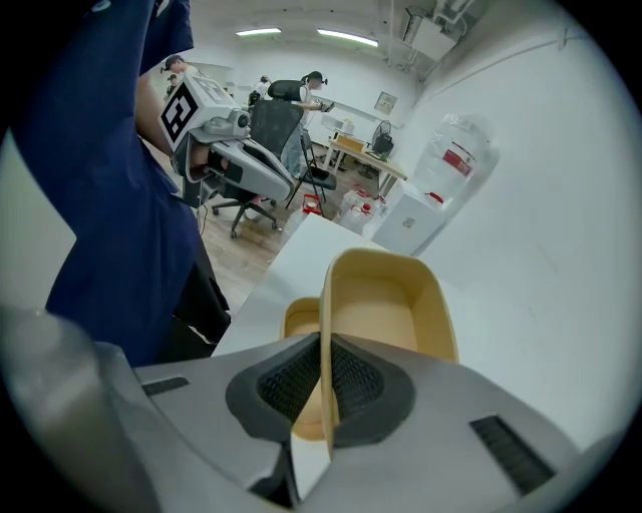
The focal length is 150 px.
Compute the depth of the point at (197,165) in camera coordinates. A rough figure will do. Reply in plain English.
Along the camera's viewing axis, the point at (197,165) is 5 inches out.
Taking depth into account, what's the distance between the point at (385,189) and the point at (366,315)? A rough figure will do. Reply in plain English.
The 3D distance between the point at (385,189) and the point at (366,315) comes to 113 inches.
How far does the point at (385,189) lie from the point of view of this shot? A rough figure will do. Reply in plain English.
Relative to the camera, the point at (385,189) sits at a depth of 97 inches.
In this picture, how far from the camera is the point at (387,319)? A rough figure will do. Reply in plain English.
In this image, the depth of the point at (387,319) is roughly 6 inches.
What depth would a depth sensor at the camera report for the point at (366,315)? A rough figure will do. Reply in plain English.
The point at (366,315) lies at roughly 5 inches from the camera.
